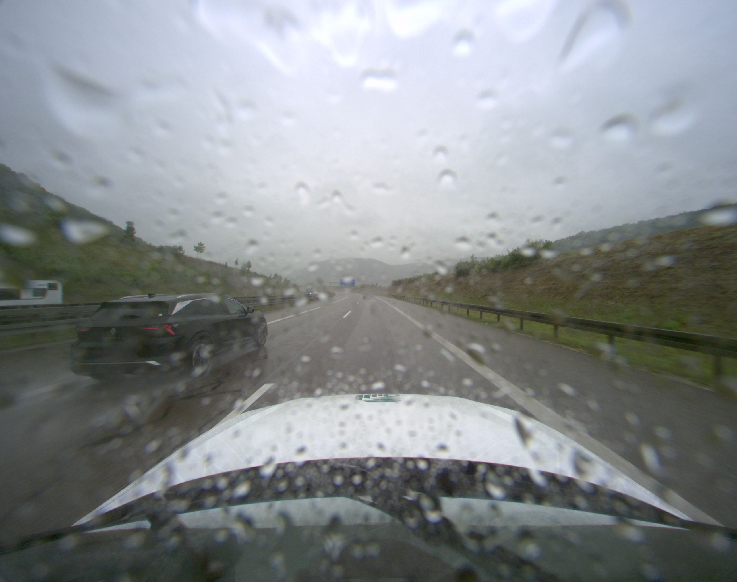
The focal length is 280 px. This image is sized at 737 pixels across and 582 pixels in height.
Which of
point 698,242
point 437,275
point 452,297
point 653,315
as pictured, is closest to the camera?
point 653,315

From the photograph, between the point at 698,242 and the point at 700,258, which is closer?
the point at 700,258

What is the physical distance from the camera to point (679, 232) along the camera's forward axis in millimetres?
14238

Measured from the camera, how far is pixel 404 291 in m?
74.6

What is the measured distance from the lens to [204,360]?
5.03 metres

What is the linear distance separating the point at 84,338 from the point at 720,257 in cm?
1785

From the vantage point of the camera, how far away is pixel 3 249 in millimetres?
28937

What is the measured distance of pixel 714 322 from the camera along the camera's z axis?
25.7 feet

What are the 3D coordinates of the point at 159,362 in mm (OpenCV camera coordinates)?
(-3091, 1040, 3972)

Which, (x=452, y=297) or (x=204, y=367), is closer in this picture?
(x=204, y=367)

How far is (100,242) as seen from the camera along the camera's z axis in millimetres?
53239

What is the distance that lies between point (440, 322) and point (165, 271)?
189 ft

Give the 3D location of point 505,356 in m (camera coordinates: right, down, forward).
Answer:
(2.98, 1.50, 6.22)

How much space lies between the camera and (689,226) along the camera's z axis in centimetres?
1467

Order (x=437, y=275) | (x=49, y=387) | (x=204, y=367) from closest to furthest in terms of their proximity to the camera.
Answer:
(x=49, y=387)
(x=204, y=367)
(x=437, y=275)

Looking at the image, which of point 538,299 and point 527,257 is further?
point 527,257

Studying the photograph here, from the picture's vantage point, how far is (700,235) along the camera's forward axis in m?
12.6

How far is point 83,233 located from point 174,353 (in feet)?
234

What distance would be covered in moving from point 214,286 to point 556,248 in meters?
66.9

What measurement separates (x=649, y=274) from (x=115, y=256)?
2798 inches

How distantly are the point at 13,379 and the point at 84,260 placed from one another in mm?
52944

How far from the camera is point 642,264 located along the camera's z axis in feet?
43.3

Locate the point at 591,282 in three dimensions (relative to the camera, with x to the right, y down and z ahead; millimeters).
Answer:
(11631, -338, 14747)
